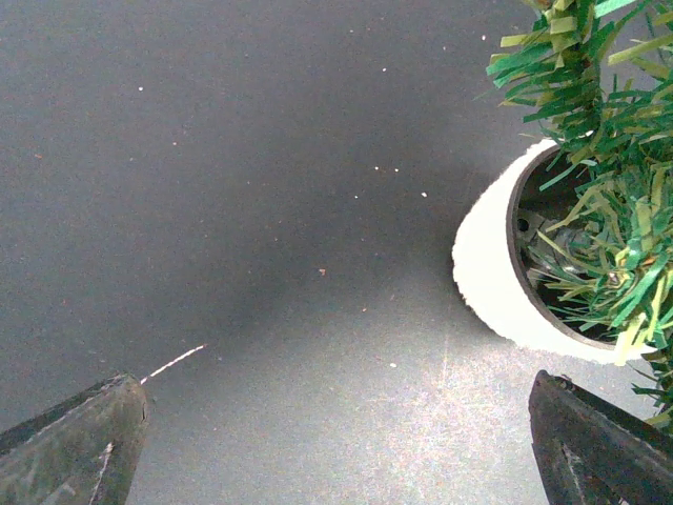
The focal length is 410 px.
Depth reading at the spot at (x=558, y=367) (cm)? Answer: 23.7 centimetres
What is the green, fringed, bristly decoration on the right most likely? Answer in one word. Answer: Tinsel
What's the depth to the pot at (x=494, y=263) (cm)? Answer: 18.5 centimetres
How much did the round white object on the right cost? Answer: I can't tell its price from the photo.
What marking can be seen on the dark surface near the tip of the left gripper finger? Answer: There is a short, thin, whitish streak there.
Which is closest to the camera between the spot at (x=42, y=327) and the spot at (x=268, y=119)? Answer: the spot at (x=42, y=327)
